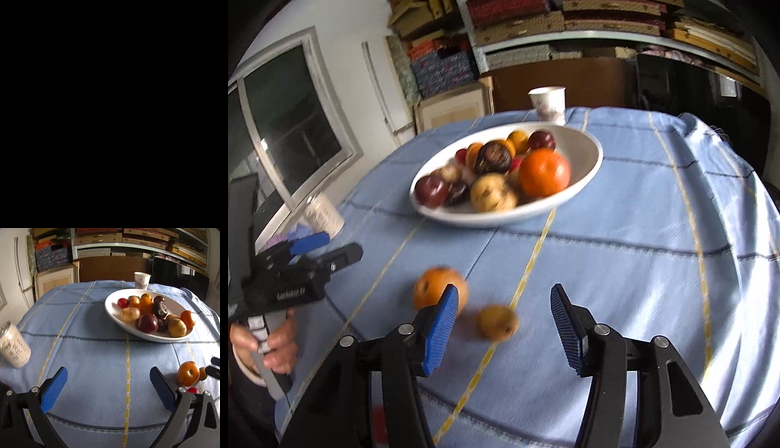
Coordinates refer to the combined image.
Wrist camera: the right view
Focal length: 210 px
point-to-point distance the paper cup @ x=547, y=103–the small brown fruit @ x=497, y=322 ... 39.7 centimetres
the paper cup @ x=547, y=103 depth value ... 35.5 centimetres
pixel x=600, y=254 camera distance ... 16.8 centimetres
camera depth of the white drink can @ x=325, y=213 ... 28.4 centimetres
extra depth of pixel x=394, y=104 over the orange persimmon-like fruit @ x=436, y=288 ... 105.1 centimetres
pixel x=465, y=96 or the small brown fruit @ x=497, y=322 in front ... the small brown fruit @ x=497, y=322
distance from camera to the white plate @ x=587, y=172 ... 20.2 centimetres
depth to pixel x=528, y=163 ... 17.5 centimetres
